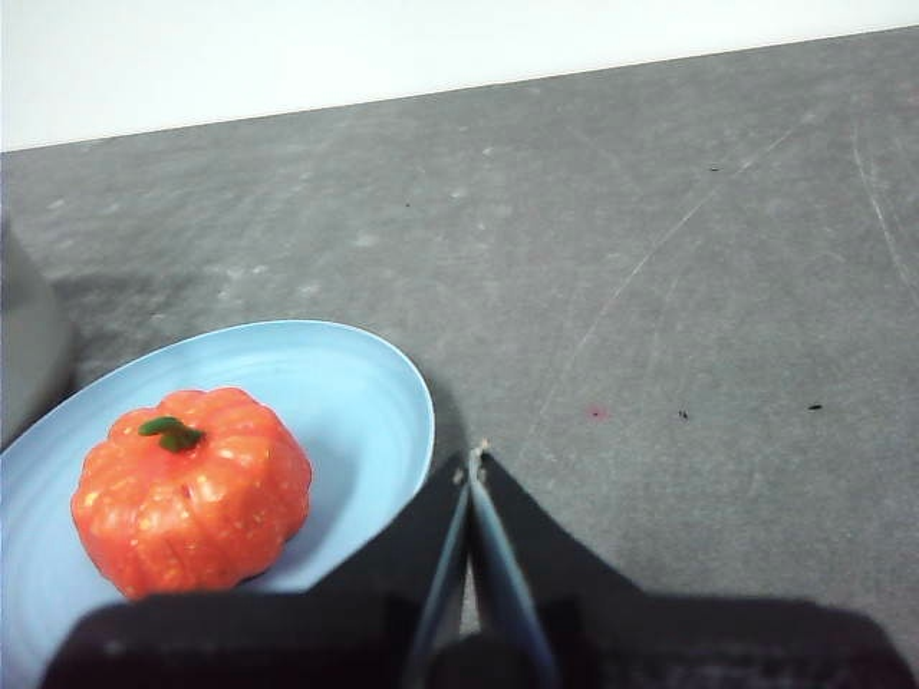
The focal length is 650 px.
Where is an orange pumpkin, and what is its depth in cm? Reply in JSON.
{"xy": [190, 498], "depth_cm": 21.3}
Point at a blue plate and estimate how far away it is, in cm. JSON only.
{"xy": [339, 386], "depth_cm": 32.5}
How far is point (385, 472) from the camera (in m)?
0.278
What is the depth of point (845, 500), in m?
0.236
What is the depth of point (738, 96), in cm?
56.6
